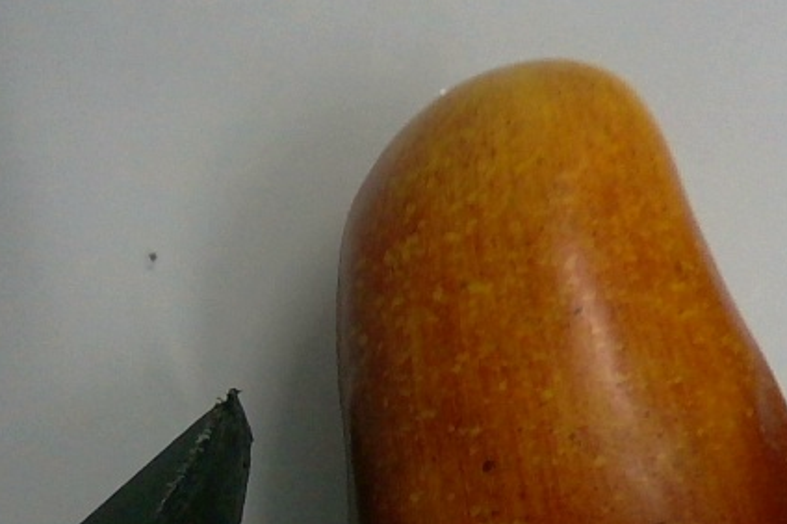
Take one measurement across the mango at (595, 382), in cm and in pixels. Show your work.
Real size ≈ 5.3 cm
Edge pixels: (343, 399), (771, 371)
Size in pixels = sqrt((771 - 343)^2 + (399 - 371)^2) = 429 px
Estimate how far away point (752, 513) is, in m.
0.080
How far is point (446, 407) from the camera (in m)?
0.081
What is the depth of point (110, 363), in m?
0.124
